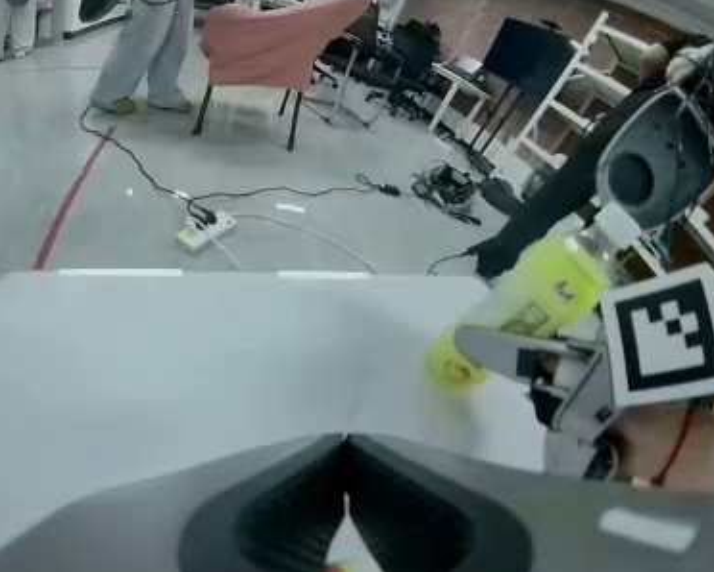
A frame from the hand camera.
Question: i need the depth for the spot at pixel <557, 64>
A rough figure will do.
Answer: 213 cm

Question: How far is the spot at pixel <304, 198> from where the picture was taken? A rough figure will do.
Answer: 118 cm

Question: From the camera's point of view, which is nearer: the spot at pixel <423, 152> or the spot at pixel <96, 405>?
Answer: the spot at pixel <96, 405>

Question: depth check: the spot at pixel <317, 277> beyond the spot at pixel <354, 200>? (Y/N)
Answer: N

